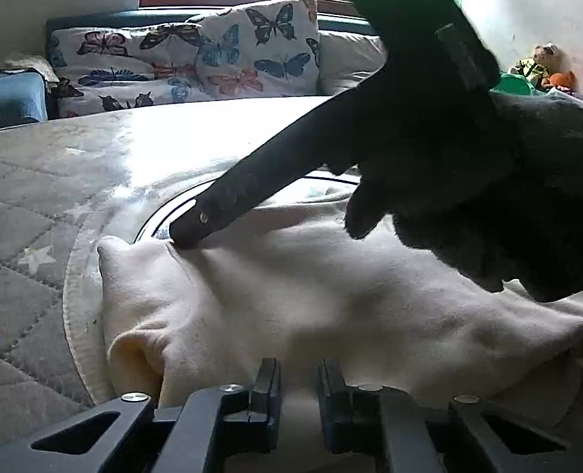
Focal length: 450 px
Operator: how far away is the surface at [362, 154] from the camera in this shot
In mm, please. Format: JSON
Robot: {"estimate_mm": 180}
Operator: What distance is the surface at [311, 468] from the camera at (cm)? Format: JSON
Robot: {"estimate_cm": 13.7}
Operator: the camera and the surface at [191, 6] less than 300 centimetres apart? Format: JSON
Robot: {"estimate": true}
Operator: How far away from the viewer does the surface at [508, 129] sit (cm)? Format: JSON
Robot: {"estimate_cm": 15.8}
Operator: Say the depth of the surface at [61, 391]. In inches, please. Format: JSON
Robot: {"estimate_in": 6.3}
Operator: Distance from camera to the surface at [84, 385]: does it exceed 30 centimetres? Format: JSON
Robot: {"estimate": false}
